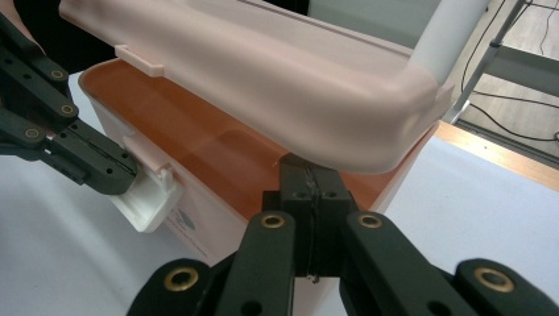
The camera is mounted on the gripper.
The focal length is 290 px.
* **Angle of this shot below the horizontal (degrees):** 44
